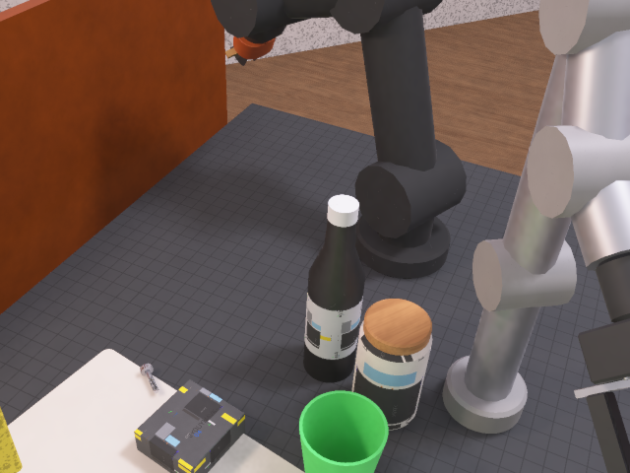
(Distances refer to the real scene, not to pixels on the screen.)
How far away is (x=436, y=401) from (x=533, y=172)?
1.126 ft

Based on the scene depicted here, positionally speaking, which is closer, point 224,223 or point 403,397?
point 403,397

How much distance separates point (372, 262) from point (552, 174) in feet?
1.49

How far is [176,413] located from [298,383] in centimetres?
14.7

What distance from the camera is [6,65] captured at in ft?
2.67

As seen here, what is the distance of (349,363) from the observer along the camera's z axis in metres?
0.78

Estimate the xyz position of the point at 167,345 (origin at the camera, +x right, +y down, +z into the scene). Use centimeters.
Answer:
(-17.5, 13.0, 81.6)

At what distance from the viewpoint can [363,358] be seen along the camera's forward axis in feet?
2.26

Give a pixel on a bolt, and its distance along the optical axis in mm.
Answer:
(148,372), 769 mm

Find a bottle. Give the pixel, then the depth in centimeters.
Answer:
[335,297], 70.0 centimeters

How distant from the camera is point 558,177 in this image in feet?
1.59

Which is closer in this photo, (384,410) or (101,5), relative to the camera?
(384,410)

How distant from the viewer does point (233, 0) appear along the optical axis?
833 mm

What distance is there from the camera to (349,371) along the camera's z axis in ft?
2.59

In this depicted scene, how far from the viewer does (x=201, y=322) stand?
848 millimetres

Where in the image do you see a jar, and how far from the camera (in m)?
(393,358), 0.664 m

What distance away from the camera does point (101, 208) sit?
3.517 ft

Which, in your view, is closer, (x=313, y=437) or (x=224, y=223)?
(x=313, y=437)

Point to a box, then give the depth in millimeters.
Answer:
[190,431], 686 millimeters

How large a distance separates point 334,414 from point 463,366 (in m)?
0.18

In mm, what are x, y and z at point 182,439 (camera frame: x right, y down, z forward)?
(-131, 201, 677)
